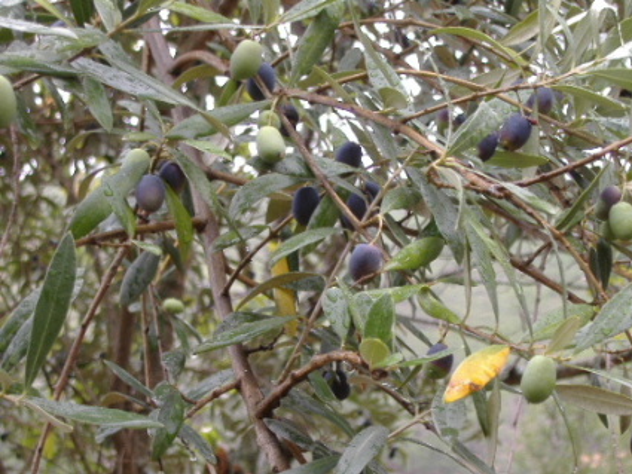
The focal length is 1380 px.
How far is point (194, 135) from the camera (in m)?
0.68
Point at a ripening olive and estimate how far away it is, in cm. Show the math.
Location: (539, 379)
Opposite edges: (531, 403), (546, 357)
Span in the image = sqrt((546 - 531)**2 + (403 - 357)**2) = 48 px
Real span ~ 1.9 cm
Distance from the camera = focal length * real span / span in the image = 1380 * 1.9 / 48 = 54.6 cm
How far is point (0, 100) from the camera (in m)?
0.57
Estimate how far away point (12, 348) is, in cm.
68.0
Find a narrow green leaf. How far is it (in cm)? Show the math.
Location: (51, 306)
Opposite edges: (28, 387), (72, 237)
Span in the image = sqrt((72 - 28)**2 + (387 - 237)**2) = 156 px
Real span ~ 6.5 cm
Distance from the camera = focal length * real span / span in the image = 1380 * 6.5 / 156 = 57.5 cm
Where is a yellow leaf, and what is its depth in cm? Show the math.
Location: (476, 372)
Opposite edges: (445, 398), (507, 346)
Span in the image = sqrt((507 - 445)**2 + (398 - 346)**2) = 81 px
Real span ~ 3.2 cm
Distance from the camera = focal length * real span / span in the image = 1380 * 3.2 / 81 = 54.5 cm
